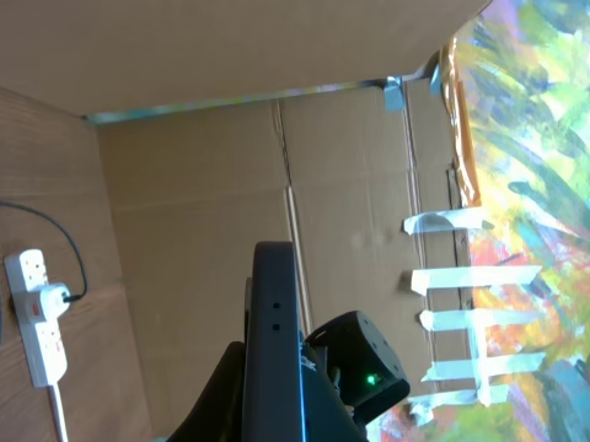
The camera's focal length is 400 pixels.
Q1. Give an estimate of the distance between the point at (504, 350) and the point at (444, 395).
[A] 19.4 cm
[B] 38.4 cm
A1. A

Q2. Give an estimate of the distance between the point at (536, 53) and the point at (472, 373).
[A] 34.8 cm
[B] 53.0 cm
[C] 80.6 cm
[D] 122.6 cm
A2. C

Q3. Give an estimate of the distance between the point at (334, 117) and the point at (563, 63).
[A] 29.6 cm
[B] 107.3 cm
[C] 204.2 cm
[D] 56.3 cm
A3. D

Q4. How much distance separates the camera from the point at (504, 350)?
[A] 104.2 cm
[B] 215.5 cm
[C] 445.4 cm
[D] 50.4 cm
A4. A

